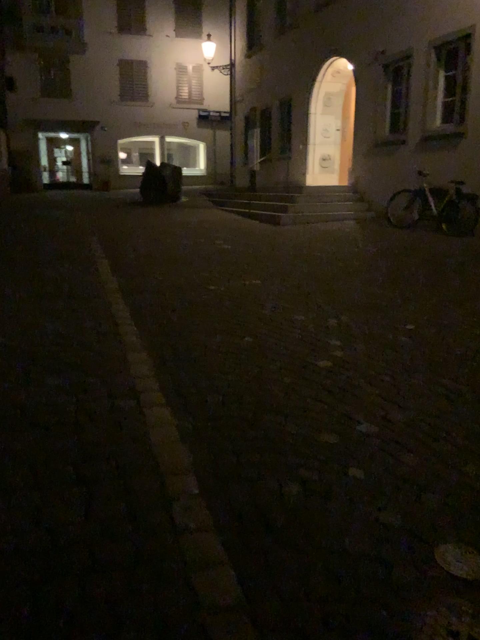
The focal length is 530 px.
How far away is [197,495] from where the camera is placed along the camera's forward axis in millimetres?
2168

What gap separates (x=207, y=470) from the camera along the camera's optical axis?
7.74ft

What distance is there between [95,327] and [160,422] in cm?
166

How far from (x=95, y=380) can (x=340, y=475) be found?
159 centimetres

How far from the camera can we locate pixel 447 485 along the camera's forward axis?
2.24 m

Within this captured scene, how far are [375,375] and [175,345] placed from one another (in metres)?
1.42

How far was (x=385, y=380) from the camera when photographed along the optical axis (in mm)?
3289

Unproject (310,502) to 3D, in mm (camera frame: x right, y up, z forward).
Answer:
(284, -757, 2129)

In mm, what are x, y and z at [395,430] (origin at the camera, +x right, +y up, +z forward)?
(786, -590, 2686)

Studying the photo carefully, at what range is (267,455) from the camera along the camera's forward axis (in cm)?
246

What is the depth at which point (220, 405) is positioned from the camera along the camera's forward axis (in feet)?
9.69

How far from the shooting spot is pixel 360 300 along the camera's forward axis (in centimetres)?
498

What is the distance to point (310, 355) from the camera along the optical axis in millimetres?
3660

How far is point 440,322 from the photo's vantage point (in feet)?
14.4

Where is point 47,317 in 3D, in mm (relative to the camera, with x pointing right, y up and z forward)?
(-1548, -37, 4309)
